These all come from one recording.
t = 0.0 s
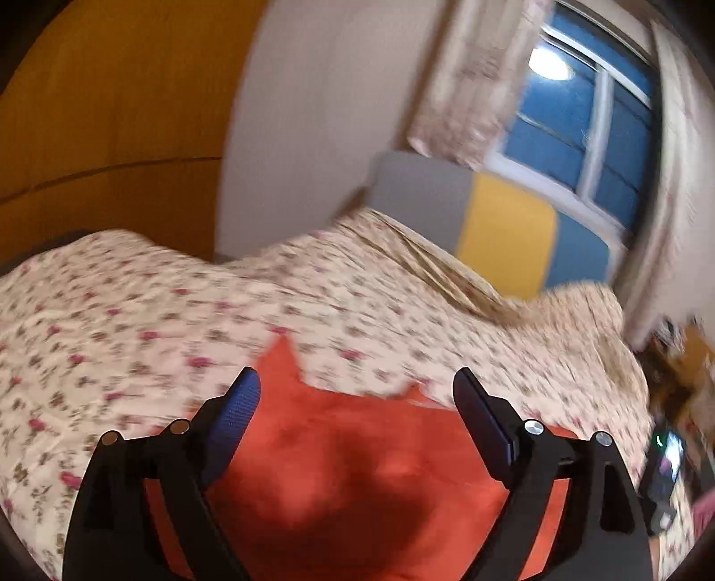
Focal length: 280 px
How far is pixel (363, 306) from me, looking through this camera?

Measured from the camera, pixel (363, 306) is 23.8 in away.

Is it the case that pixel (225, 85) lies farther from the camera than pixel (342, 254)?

Yes.

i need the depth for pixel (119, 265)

From the lens, pixel (119, 265) is about 15.5 in away.

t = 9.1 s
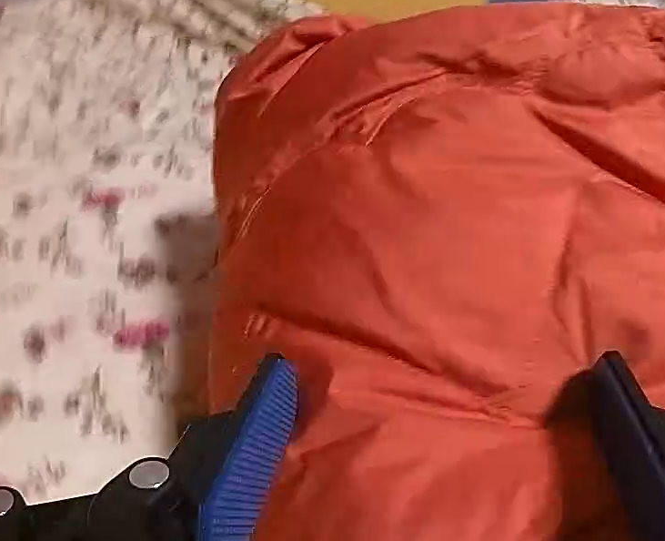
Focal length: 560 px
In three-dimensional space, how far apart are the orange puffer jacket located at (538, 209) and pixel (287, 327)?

The actual distance between the orange puffer jacket located at (538, 209) and pixel (287, 327) is close to 2.8 in.

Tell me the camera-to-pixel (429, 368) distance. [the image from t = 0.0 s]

Seen from the camera, pixel (429, 368) lies at a depth of 14.9 in.

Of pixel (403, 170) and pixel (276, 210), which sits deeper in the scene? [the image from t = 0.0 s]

Looking at pixel (403, 170) and pixel (276, 210), the one further back is pixel (276, 210).

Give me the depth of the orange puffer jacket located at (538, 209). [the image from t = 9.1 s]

The range from the camera to the orange puffer jacket located at (538, 209) is 5.5 in.

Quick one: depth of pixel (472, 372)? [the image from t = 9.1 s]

From the lens, pixel (472, 372) is about 4.7 in away.

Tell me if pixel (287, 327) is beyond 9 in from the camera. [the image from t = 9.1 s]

No.

